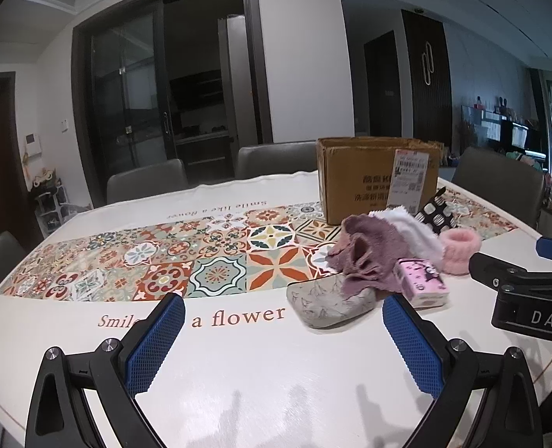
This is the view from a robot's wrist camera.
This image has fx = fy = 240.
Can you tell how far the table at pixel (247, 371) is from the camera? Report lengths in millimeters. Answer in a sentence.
The depth of the table at pixel (247, 371) is 198 mm.
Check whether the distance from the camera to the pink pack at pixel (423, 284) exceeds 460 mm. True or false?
false
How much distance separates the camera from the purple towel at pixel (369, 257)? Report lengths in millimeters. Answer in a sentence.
From the lens, the purple towel at pixel (369, 257) is about 285 mm away.
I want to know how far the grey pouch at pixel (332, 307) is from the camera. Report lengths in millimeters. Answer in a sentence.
The camera sees the grey pouch at pixel (332, 307) at a depth of 242 mm.
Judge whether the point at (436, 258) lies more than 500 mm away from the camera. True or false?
false
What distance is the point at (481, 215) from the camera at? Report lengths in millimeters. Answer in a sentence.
Measured from the camera, the point at (481, 215) is 409 mm away.
